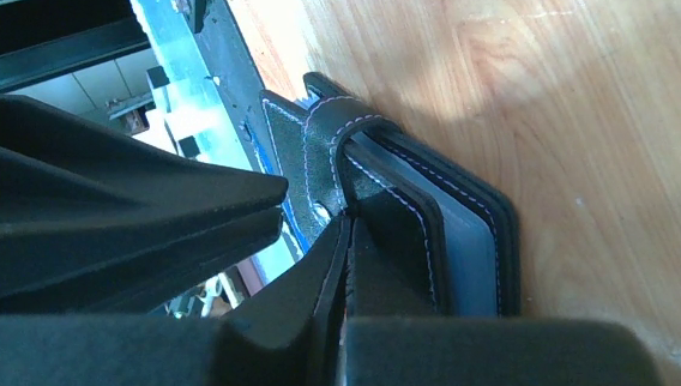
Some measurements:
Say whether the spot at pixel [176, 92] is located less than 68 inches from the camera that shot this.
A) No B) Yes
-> B)
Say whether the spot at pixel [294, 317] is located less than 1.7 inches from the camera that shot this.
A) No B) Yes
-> A)
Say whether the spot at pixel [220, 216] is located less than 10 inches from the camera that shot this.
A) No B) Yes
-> B)
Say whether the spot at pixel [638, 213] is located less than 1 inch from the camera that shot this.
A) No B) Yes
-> A)
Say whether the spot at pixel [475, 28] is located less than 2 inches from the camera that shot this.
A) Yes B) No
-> B)
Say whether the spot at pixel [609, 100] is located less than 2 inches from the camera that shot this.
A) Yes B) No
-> B)
